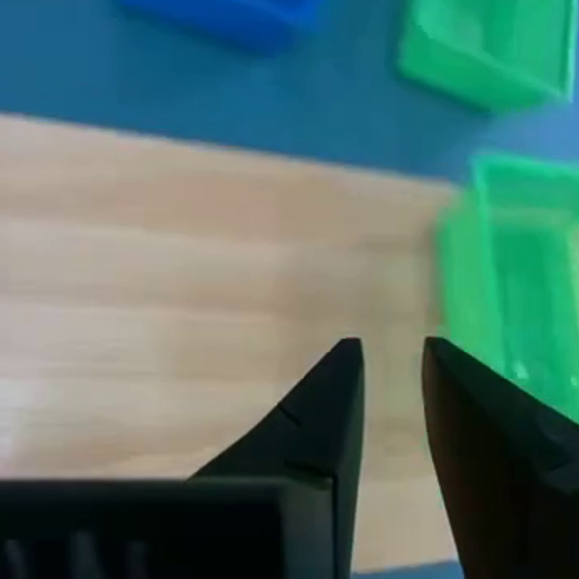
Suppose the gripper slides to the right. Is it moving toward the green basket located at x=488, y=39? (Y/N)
Y.
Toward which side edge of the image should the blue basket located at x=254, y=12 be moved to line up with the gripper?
Right.
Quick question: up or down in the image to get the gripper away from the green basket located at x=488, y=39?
Down.
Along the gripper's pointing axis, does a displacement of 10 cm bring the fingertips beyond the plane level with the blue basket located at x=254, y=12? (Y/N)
N.
